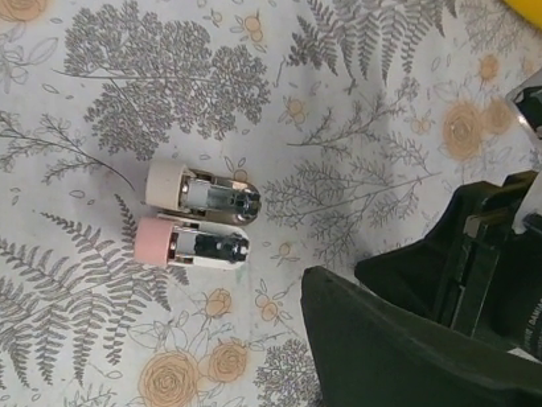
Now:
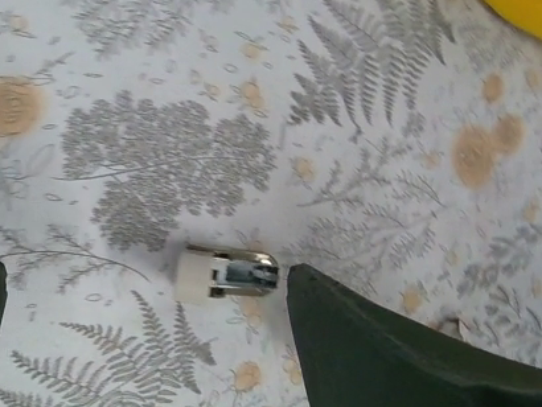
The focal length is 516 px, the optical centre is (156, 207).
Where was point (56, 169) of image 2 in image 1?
[57, 62]
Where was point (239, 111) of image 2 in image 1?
[240, 42]
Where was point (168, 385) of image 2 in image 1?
[139, 296]
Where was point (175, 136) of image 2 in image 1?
[175, 53]
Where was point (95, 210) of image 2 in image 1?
[90, 109]
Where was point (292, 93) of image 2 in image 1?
[293, 34]
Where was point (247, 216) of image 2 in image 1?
[236, 144]
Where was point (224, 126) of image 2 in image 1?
[223, 53]
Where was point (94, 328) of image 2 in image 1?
[74, 224]
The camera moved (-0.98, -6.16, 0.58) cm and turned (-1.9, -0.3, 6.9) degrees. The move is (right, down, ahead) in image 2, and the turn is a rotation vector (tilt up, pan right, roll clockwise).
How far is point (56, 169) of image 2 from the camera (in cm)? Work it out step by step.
In image 1: (57, 62)
Lens distortion: small
With the camera's turn undone = (57, 62) rotated by (1.9, 0.3, -6.9) degrees = (41, 57)
Shift in y = 57 - 169 = -112 px
Pixels from centre = 57 - 207 = -150 px
Depth = (focal length · move down - pixels from centre · move ahead) / shift = (516 · (-6.16) - (-150) · 0.58) / (-112) = (-3178.56 - (-87)) / (-112) = -3091.56 / (-112) = 27.6 cm
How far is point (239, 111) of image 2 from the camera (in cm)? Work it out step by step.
In image 1: (240, 42)
Lens distortion: small
With the camera's turn undone = (240, 42) rotated by (1.9, 0.3, -6.9) degrees = (222, 14)
Shift in y = 14 - 111 = -97 px
Pixels from centre = 14 - 207 = -193 px
Depth = (focal length · move down - pixels from centre · move ahead) / shift = (516 · (-6.16) - (-193) · 0.58) / (-97) = (-3178.56 - (-111.94)) / (-97) = -3066.62 / (-97) = 31.6 cm
